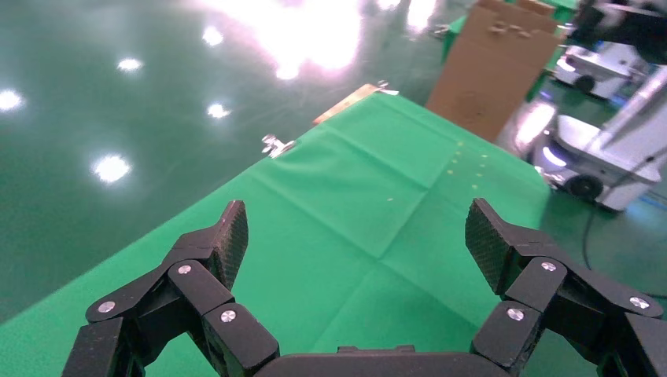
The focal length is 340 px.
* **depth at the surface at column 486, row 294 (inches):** 26
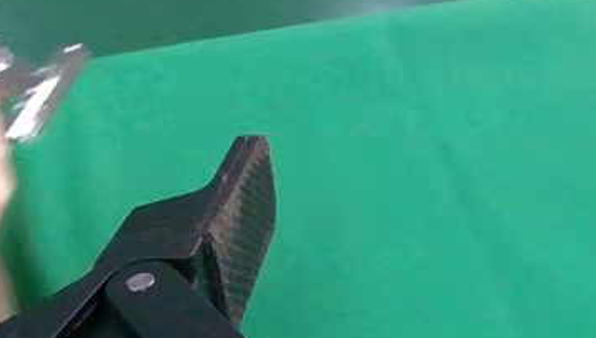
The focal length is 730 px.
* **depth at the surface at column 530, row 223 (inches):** 22
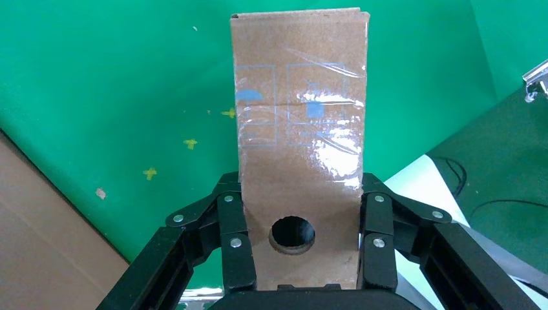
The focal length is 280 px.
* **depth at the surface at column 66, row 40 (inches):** 11
